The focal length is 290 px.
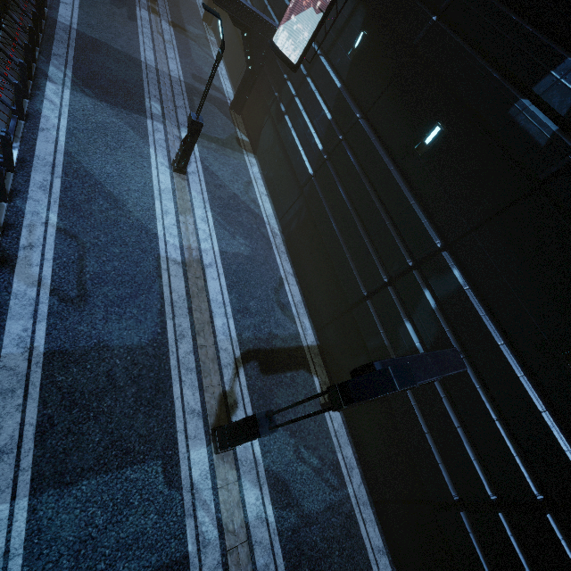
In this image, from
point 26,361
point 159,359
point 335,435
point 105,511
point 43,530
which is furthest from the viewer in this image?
point 335,435

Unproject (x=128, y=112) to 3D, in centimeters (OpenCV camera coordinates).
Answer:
(-692, -758, 1254)

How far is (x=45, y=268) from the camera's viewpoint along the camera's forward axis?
7594 mm

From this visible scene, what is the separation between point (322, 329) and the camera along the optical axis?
1164 centimetres

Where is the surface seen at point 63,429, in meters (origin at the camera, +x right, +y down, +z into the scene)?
(-4.80, 3.12, 6.18)

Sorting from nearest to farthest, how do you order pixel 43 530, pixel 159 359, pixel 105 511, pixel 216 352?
pixel 43 530, pixel 105 511, pixel 159 359, pixel 216 352

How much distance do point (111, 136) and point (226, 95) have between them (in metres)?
10.2

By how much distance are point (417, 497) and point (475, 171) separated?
30.2ft

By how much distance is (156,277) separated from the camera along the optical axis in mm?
9227

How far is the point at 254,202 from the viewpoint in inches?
563

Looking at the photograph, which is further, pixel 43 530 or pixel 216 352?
pixel 216 352

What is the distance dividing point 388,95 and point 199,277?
9052 mm

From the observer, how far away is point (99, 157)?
10.4m

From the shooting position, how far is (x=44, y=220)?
8203 mm

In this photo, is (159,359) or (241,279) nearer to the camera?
(159,359)

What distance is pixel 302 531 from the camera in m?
7.75

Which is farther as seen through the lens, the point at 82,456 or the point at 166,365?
the point at 166,365

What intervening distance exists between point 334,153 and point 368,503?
1251 centimetres

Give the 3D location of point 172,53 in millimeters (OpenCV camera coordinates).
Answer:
(-6930, -14217, 17531)

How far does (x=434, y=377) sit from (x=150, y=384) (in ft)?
22.7

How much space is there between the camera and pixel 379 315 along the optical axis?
9.35 metres

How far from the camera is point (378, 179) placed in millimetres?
9633

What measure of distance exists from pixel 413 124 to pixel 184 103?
40.8 ft
